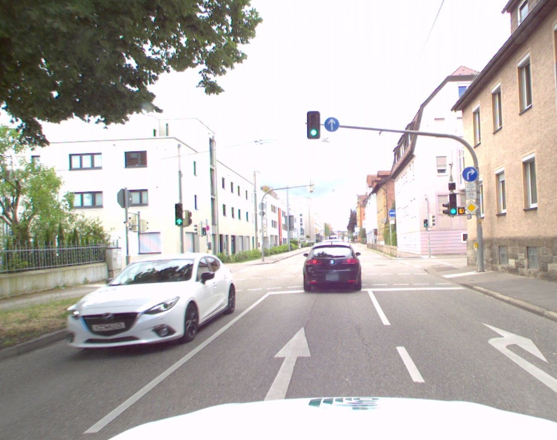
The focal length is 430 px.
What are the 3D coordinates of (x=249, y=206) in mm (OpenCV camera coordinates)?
(-3471, -1696, 59382)

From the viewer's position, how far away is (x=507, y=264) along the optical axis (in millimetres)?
14068

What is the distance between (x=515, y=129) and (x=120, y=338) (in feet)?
41.7

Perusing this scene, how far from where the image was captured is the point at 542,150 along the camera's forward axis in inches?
446

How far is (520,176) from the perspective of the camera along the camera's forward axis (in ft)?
42.2

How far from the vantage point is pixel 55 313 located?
31.7ft

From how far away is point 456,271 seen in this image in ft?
53.9

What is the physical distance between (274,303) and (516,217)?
8.57m

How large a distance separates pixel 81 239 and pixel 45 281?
349 centimetres

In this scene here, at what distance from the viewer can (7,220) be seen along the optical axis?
690 inches

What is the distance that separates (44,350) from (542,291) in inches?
396

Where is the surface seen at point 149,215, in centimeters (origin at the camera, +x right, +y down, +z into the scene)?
(-925, -25, 3367)

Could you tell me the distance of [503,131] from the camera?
14131 millimetres

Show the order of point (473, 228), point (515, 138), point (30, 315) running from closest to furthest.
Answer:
point (30, 315)
point (515, 138)
point (473, 228)

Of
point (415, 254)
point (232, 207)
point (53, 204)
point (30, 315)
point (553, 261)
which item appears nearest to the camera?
point (30, 315)

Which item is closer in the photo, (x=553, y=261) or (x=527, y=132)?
(x=553, y=261)

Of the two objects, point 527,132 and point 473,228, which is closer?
point 527,132

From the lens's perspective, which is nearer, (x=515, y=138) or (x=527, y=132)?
(x=527, y=132)

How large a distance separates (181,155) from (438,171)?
66.6ft

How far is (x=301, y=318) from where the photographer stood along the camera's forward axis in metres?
8.38

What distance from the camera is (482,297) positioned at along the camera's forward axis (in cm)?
996

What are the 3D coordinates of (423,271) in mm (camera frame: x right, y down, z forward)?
(6502, 2281, 18263)

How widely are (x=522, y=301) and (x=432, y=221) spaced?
846 inches
